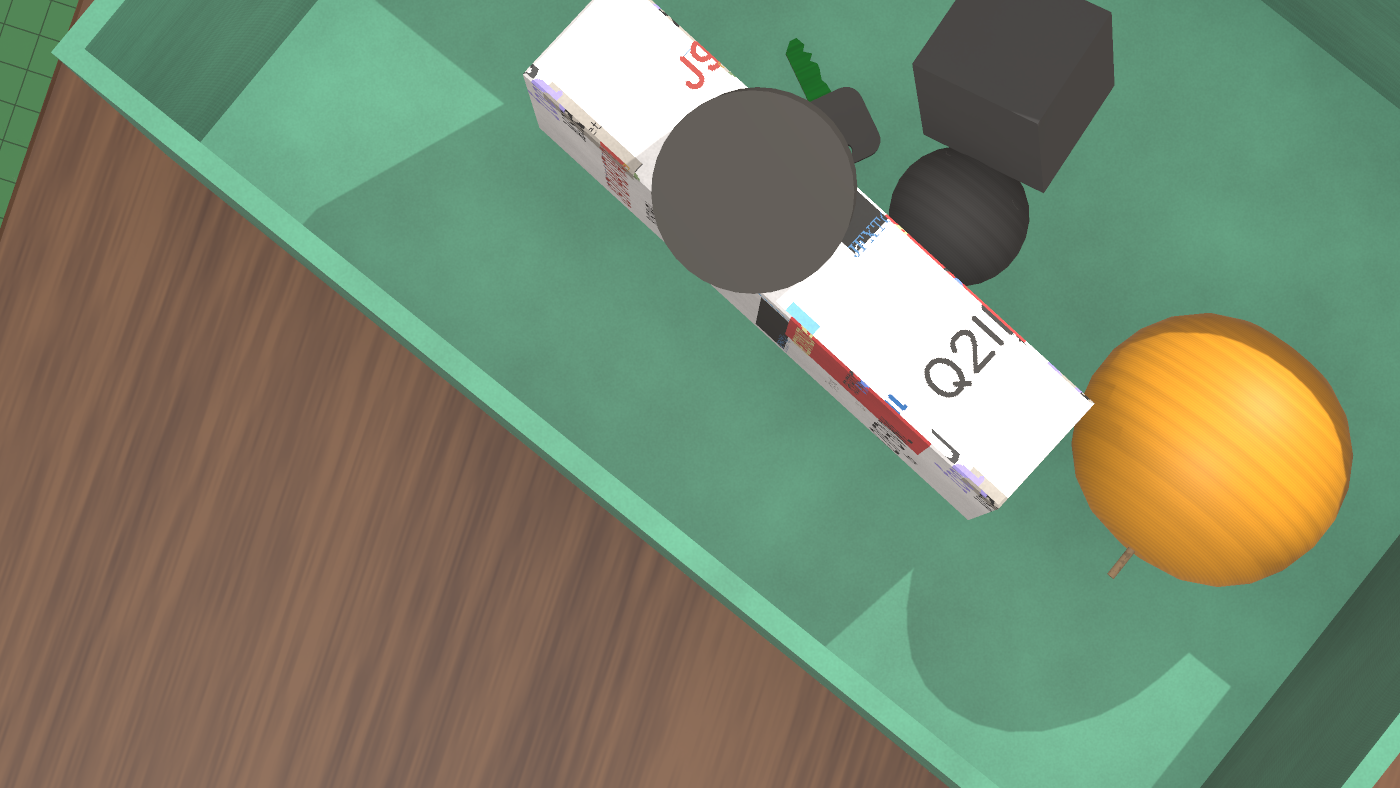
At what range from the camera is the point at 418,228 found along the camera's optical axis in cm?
93.2

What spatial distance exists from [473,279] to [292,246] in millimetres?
171

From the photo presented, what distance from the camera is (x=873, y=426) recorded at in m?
0.91

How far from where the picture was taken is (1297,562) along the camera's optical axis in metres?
0.92

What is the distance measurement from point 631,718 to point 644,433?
0.09m

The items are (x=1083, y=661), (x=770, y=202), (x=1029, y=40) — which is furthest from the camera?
(x=1083, y=661)

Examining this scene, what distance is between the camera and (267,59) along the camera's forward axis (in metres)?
0.93

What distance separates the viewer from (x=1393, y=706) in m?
0.77

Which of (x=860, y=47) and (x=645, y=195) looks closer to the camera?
(x=645, y=195)

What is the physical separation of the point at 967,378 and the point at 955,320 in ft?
0.06

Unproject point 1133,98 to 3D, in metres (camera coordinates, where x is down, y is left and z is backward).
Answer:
(-0.093, -0.136, -0.935)

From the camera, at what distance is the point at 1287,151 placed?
0.93m

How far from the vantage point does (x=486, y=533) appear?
3.042 feet

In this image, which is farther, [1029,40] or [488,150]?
[488,150]

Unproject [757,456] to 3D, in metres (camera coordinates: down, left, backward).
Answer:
(0.019, -0.018, -0.926)

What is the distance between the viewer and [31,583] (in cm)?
92.6

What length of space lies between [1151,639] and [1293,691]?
0.159 feet
